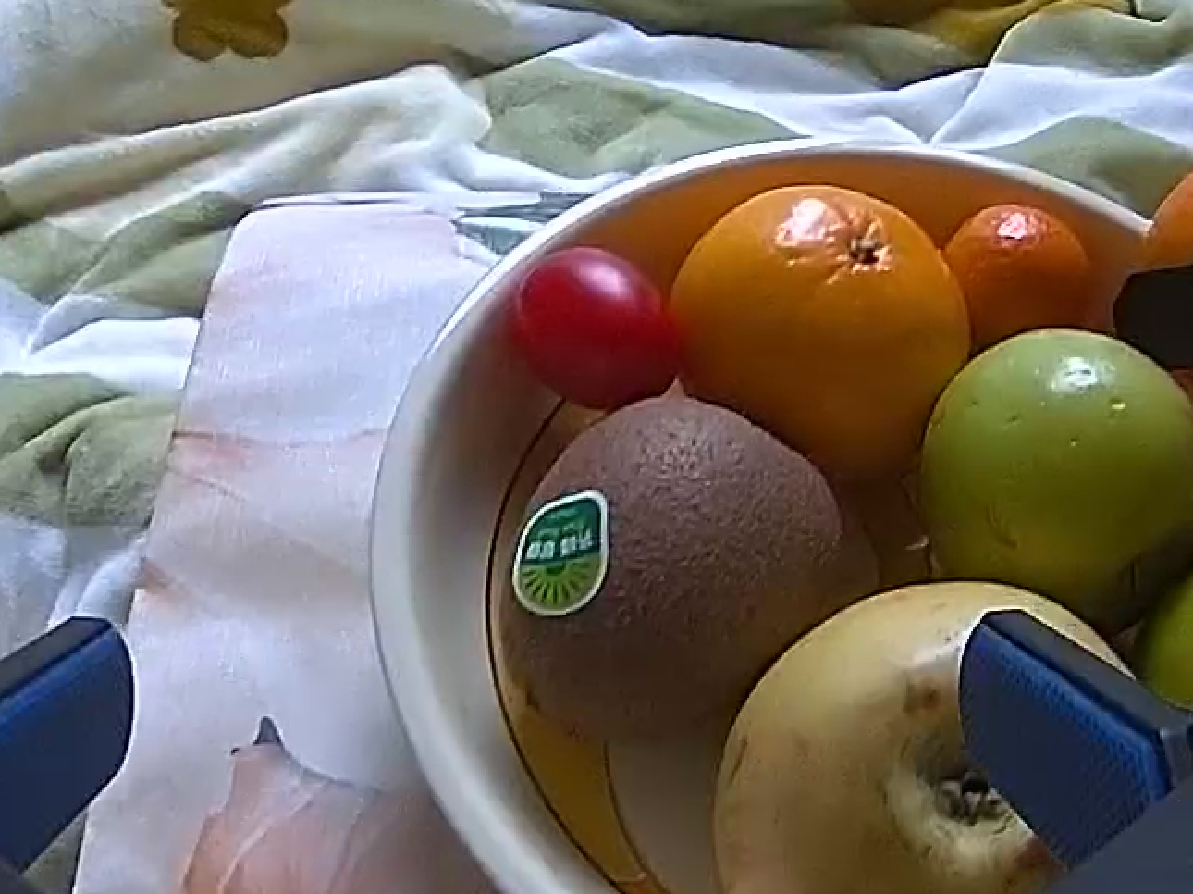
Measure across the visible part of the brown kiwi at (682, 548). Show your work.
True size ≈ 5.9 cm
Endpoints: (525, 692), (791, 450)
Apparent size = √((791 − 525)² + (692 − 450)²) = 360 px
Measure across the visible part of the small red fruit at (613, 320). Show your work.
True size ≈ 2.8 cm
Endpoints: (521, 352), (666, 303)
Apparent size = √((666 − 521)² + (352 − 303)²) = 153 px
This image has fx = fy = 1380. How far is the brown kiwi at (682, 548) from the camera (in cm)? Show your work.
Depth = focal length × true size / apparent size = 1380 × 5.9 / 360 = 22.6 cm
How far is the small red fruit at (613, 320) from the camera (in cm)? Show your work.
Depth = focal length × true size / apparent size = 1380 × 2.8 / 153 = 25.3 cm
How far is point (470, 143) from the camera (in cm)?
59.9
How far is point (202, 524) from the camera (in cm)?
25.7
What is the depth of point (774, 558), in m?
0.217
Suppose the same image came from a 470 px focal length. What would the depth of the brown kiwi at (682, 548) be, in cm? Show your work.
Depth = focal length × true size / apparent size = 470 × 5.9 / 360 = 7.7 cm
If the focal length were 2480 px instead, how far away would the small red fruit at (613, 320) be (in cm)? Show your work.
Depth = focal length × true size / apparent size = 2480 × 2.8 / 153 = 45.4 cm
